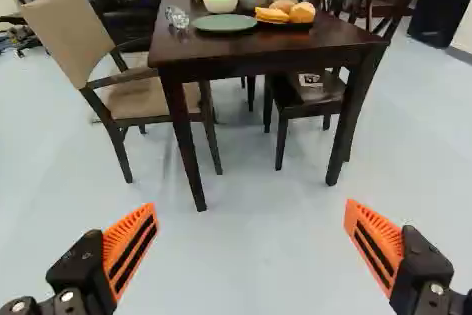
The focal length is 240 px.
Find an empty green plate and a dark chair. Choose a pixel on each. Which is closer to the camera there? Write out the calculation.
Empty green plate: pixel (224, 23), depth ≈ 92.0 cm
Dark chair: pixel (310, 93), depth ≈ 114.7 cm
Compare the depths: 92.0 < 114.7
Answer: empty green plate
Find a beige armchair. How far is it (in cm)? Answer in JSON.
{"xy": [75, 38], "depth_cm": 88.4}
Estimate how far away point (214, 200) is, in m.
1.16
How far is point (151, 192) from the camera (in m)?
1.19
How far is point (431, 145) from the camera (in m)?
1.52
